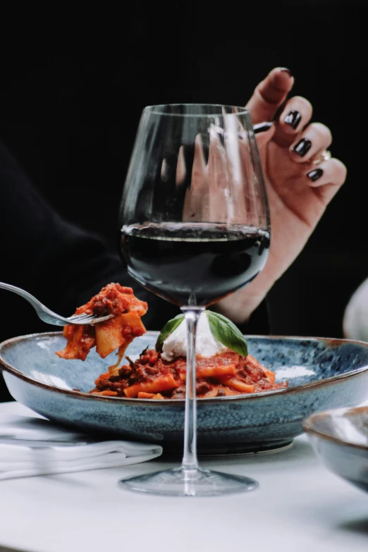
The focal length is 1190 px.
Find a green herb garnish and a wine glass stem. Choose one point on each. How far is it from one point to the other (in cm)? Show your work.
Green herb garnish: pixel (227, 333), depth ~ 80.4 cm
Wine glass stem: pixel (191, 390), depth ~ 70.1 cm
Difference across the image ~ 3.8 cm
Depth difference = 80.4 - 70.1 = 10.3 cm
Total distance = sqrt(difference across the image**2 + depth difference**2) = sqrt(3.8**2 + 10.3**2) = 11.0 cm
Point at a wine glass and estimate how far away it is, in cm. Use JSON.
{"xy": [192, 240], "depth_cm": 69.3}
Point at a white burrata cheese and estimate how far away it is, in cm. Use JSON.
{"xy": [201, 344], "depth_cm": 81.6}
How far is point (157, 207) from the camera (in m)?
0.690
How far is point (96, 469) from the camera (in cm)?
73.6
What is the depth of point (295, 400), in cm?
74.0
